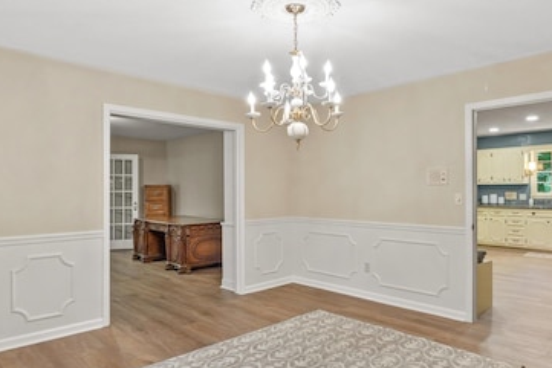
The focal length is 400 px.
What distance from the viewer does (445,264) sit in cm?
391

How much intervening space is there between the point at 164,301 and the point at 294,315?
63.9 inches

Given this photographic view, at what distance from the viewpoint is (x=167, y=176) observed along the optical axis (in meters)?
8.96

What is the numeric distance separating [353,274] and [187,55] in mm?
3060

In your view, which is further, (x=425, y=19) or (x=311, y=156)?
(x=311, y=156)

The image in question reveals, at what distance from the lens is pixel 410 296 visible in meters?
4.20

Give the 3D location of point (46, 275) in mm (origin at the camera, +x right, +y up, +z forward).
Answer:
(-1967, -807, 3631)

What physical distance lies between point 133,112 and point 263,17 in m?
1.97

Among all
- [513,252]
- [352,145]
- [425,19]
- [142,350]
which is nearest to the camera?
[425,19]

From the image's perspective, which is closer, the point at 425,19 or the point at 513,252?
the point at 425,19

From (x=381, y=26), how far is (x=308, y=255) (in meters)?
3.28

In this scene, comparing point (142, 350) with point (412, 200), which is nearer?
point (142, 350)

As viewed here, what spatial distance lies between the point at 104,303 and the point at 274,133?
281 centimetres

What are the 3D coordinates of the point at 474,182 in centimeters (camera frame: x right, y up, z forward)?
(196, 1, 374)

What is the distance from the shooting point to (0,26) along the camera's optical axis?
10.1ft

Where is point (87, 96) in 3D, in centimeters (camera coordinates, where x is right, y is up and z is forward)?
(-172, 80, 389)

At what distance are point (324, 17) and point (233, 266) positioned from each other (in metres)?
3.40

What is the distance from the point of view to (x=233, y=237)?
5.12m

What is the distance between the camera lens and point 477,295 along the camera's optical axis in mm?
3819

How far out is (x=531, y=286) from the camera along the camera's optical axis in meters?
4.95

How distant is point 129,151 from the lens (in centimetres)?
881

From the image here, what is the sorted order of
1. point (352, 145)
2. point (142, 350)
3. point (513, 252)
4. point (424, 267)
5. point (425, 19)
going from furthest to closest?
point (513, 252)
point (352, 145)
point (424, 267)
point (142, 350)
point (425, 19)

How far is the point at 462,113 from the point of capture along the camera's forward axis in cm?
383
